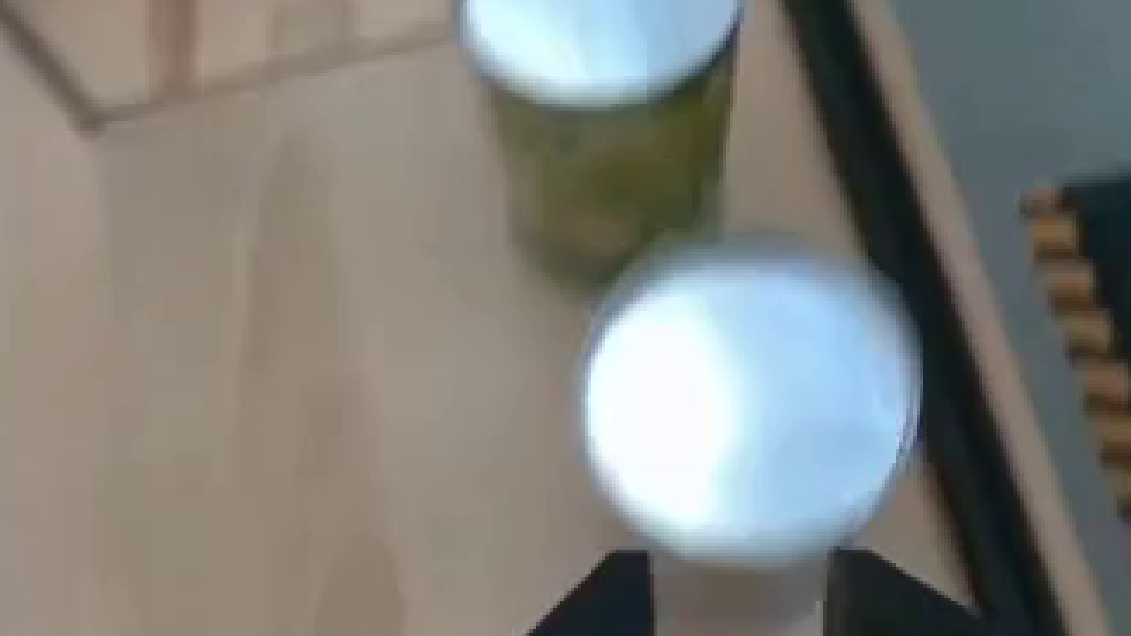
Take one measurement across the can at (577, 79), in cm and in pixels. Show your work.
True size ≈ 5.8 cm
Edge pixels: (492, 104), (734, 35)
Apparent size = √((734 − 492)² + (104 − 35)²) = 252 px
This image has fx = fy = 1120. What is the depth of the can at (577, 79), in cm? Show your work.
Depth = focal length × true size / apparent size = 1120 × 5.8 / 252 = 25.8 cm
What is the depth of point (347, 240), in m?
0.345
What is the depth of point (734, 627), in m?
0.302
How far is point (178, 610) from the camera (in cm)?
30.8
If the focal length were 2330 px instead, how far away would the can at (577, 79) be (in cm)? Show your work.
Depth = focal length × true size / apparent size = 2330 × 5.8 / 252 = 53.6 cm
